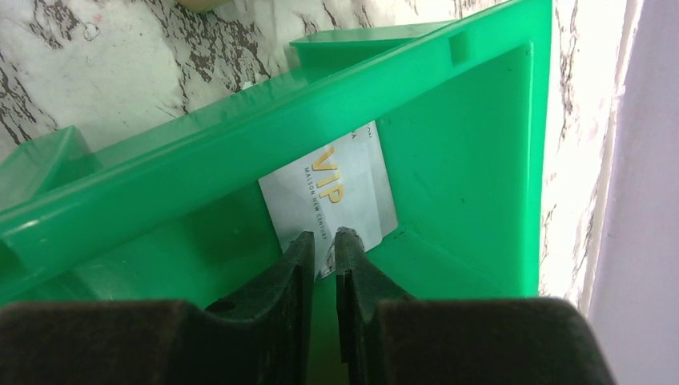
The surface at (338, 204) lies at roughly 16.4 cm from the camera.
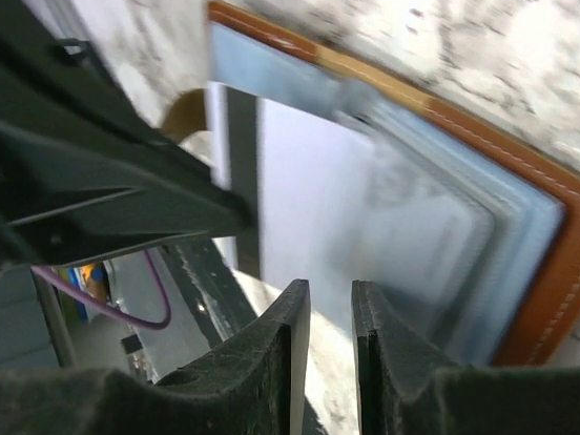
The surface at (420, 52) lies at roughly 12.1 cm from the camera.
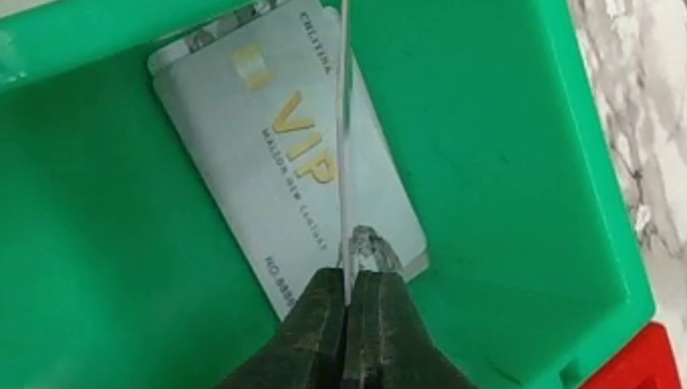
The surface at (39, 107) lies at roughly 20.8 cm from the camera.
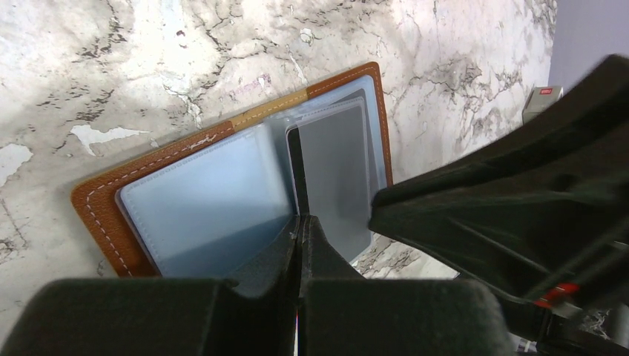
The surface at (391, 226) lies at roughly 15.8 cm from the camera.
